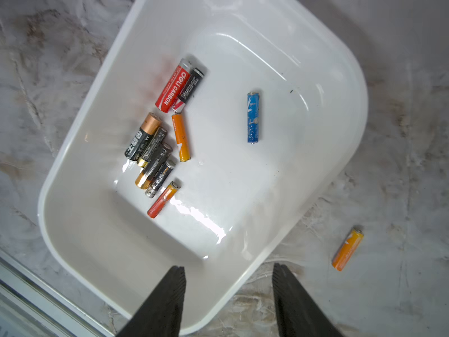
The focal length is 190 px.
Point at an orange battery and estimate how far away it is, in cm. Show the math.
Position in the image: (354, 239)
Edge pixels: (335, 268), (359, 230)
Span in the image = √((359 − 335)² + (268 − 230)²) = 45 px
Physical span ≈ 4.4 cm
Depth = focal length × physical span ÷ span in the image = 190 × 4.4 ÷ 45 = 18.6 cm
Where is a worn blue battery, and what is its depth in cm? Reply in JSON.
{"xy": [253, 97], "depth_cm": 17.4}
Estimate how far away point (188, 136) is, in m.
0.194
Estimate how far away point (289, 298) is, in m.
0.072
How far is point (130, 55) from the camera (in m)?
0.134
